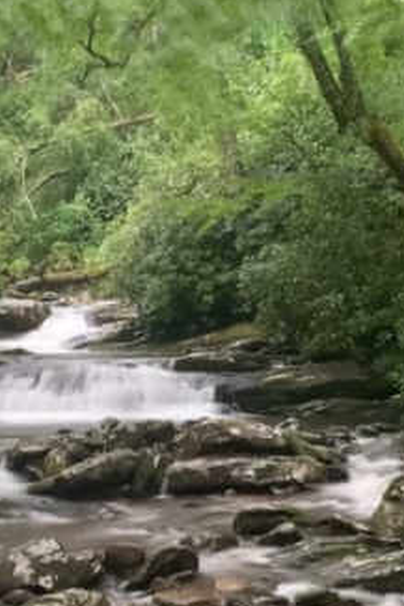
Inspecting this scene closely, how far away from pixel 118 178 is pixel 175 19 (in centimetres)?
2900

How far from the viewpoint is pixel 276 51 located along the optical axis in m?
18.8

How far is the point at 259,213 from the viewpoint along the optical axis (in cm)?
1753

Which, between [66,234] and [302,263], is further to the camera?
[66,234]

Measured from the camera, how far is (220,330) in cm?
1988

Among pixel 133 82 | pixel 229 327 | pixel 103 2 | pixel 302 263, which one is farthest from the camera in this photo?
pixel 229 327

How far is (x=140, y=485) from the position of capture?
439 inches

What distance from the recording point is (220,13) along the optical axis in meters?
3.52

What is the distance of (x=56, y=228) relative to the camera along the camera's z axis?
31.0 metres

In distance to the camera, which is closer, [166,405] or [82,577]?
[82,577]

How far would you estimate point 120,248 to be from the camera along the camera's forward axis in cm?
2314

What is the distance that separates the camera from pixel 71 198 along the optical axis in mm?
33403

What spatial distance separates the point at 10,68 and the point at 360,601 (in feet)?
105

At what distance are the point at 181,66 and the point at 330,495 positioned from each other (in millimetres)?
7958

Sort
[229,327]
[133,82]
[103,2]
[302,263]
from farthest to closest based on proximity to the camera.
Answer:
[229,327] → [302,263] → [133,82] → [103,2]

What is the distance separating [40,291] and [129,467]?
54.5 feet

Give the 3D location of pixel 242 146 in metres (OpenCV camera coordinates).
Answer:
(0.85, -3.33, 20.71)

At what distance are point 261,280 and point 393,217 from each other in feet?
8.87

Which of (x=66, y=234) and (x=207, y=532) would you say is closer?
(x=207, y=532)

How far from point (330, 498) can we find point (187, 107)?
24.0ft

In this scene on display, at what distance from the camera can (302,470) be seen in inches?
442

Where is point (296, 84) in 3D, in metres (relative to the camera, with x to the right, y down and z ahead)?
(1.57, -3.64, 16.40)

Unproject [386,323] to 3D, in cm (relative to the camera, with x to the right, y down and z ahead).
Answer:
(268, 32, 1423)
